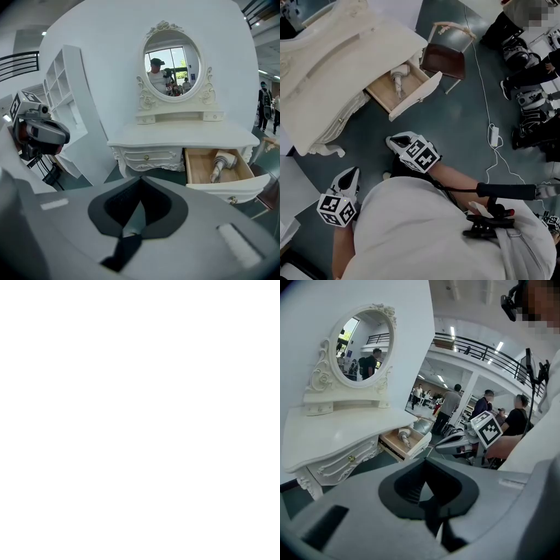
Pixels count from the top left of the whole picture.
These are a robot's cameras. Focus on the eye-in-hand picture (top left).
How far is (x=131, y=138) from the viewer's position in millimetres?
557

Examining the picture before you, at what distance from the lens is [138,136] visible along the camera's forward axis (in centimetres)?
55.3

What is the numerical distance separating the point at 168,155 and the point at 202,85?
627mm

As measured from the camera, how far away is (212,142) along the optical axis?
0.347 meters

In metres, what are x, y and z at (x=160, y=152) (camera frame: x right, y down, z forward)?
(0.123, 0.074, 0.484)

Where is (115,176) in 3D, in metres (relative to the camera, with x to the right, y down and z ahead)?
(-0.392, 0.594, 1.244)

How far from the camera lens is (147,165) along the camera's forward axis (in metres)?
0.568

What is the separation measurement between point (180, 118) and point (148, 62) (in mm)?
569

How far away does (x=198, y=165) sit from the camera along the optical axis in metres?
0.397

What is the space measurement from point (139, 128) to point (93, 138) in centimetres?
73.2

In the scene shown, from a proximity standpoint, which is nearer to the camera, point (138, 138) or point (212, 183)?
point (212, 183)

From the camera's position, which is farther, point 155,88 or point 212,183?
point 155,88

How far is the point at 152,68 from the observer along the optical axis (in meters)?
0.586

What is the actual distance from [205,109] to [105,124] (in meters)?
1.172

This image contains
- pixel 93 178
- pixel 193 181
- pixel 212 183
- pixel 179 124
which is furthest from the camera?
pixel 93 178

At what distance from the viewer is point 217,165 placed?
31.0 centimetres

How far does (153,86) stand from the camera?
0.647 metres

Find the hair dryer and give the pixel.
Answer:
(221,164)
